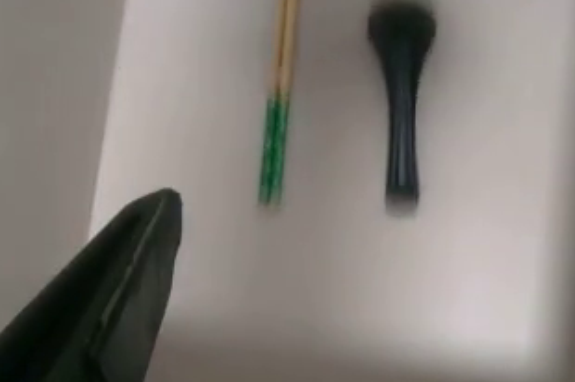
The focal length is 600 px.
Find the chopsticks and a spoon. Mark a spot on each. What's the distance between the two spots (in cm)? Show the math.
Chopsticks: pixel (282, 47), depth ~ 41.2 cm
Spoon: pixel (399, 102), depth ~ 39.7 cm
Gap across the image ~ 8.9 cm
Depth gap = 41.2 - 39.7 = 1.5 cm
Total distance = sqrt(gap across the image**2 + depth gap**2) = sqrt(8.9**2 + 1.5**2) = 9.0 cm
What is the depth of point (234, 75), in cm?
41.4
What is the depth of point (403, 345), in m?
0.411
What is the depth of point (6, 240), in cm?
32.3
